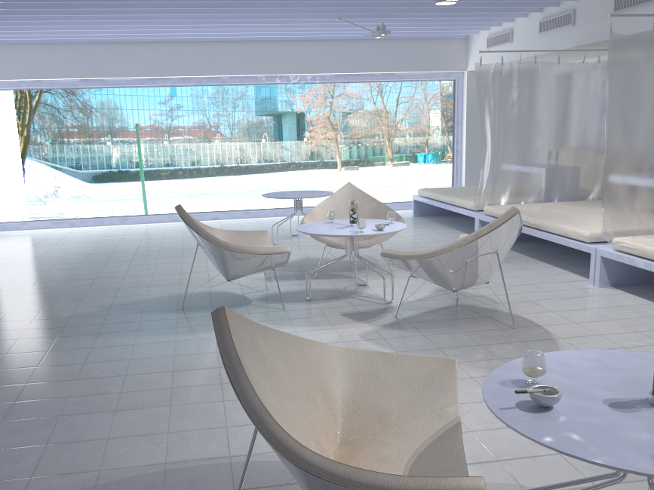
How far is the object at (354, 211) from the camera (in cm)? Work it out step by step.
Edges: (353, 199), (353, 225)
Actual size ≈ 19.0 cm
Apparent size = 225 − 199 = 26 px
Focal length ≈ 670 px
Distance from the camera = focal length × actual size / apparent size = 670 × 19.0 / 26 = 489.6 cm
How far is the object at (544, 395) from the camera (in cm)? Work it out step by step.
Edges: (527, 392), (562, 394)
Actual size ≈ 9.0 cm
Apparent size = √((562 − 527)² + (394 − 392)²) = 35 px
Distance from the camera = focal length × actual size / apparent size = 670 × 9.0 / 35 = 172.3 cm
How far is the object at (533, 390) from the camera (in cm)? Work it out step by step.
Edges: (515, 390), (556, 391)
Actual size ≈ 10.4 cm
Apparent size = √((556 − 515)² + (391 − 390)²) = 41 px
Distance from the camera = focal length × actual size / apparent size = 670 × 10.4 / 41 = 170.0 cm
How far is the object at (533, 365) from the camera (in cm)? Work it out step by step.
Edges: (532, 349), (532, 385)
Actual size ≈ 10.0 cm
Apparent size = 385 − 349 = 36 px
Distance from the camera = focal length × actual size / apparent size = 670 × 10.0 / 36 = 186.1 cm
